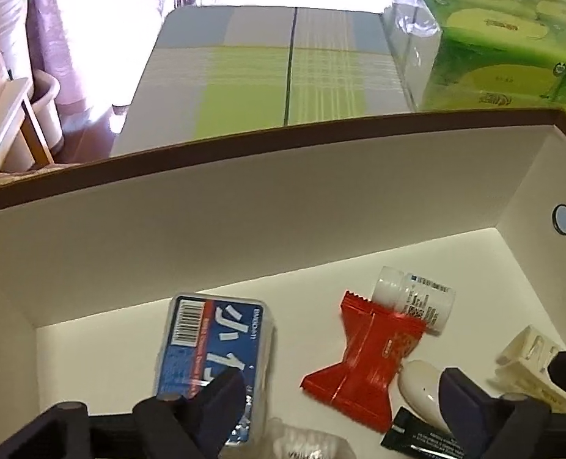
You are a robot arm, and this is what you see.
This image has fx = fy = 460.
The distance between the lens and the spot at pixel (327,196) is 241 millimetres.
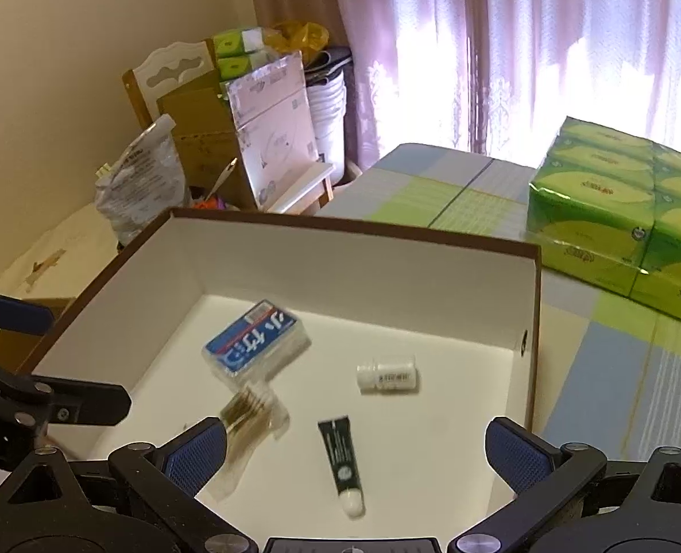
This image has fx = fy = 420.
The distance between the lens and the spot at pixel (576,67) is 1122 millimetres.
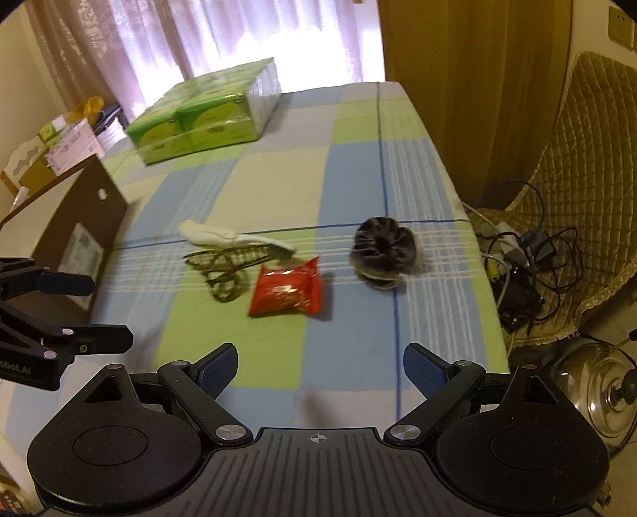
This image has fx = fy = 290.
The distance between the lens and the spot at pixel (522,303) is 513 millimetres.
